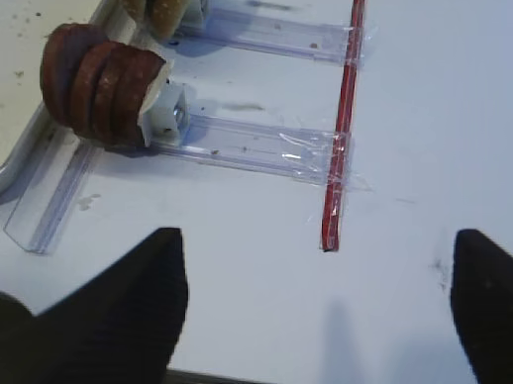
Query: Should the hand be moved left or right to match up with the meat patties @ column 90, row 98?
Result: The lateral correction needed for the meat patties @ column 90, row 98 is to the left.
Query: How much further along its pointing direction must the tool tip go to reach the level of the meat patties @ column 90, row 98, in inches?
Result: The axial distance from the jaws to the meat patties @ column 90, row 98 is 6.7 in.
